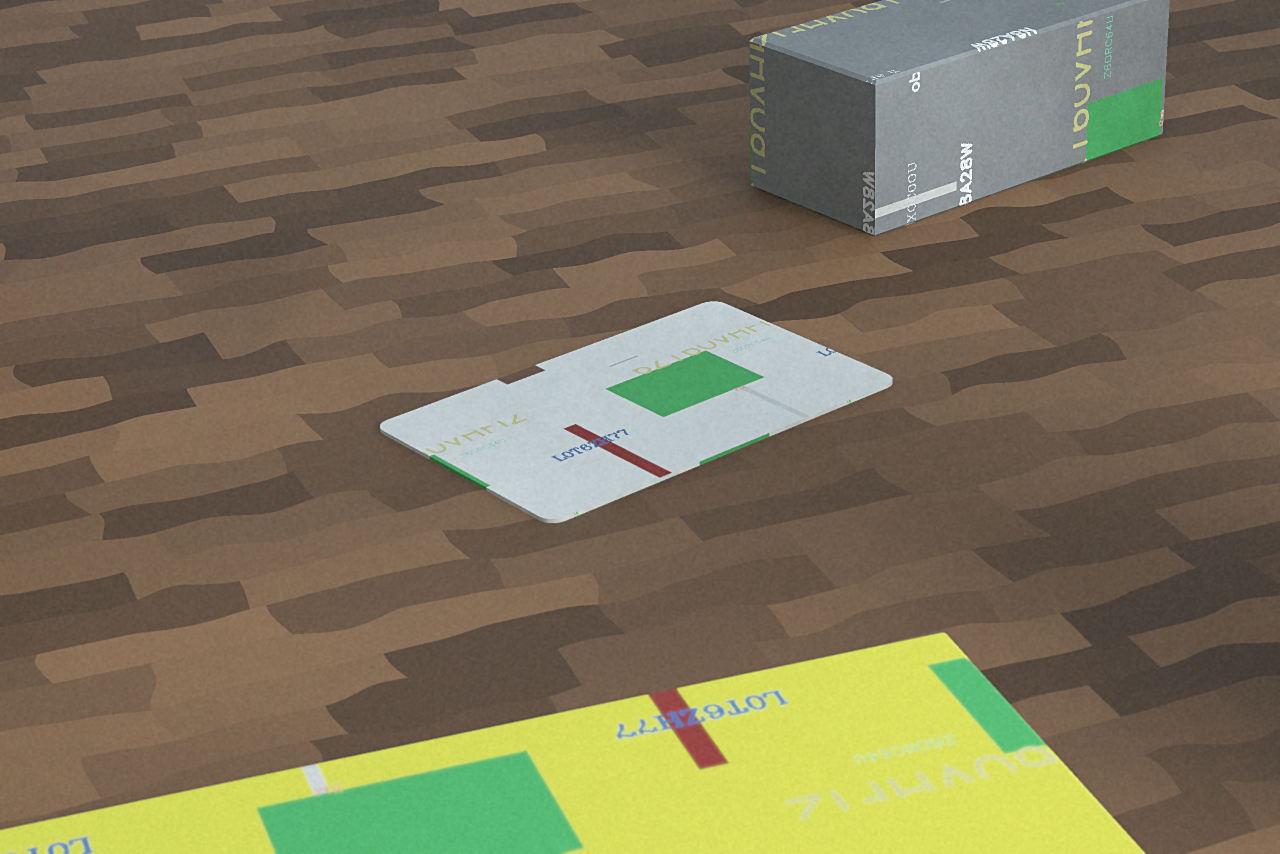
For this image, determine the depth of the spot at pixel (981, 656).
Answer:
45.9 cm
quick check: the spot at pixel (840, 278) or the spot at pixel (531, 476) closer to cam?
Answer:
the spot at pixel (531, 476)
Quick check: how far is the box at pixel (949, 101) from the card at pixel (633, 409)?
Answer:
12.2 cm
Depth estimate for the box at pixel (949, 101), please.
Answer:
61.9 cm
